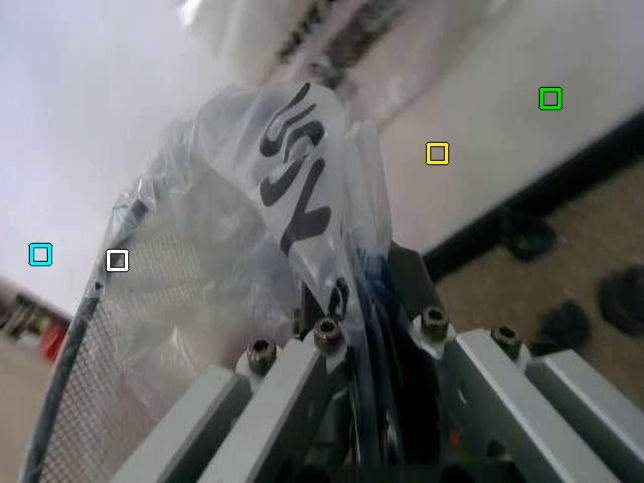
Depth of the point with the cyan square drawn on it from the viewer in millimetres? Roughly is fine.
598mm

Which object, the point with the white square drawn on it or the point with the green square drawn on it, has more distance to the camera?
the point with the green square drawn on it

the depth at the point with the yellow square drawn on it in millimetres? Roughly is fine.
398mm

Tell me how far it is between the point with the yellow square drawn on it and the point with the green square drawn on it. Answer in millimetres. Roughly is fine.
120mm

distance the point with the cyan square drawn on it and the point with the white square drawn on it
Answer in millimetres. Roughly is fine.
563mm

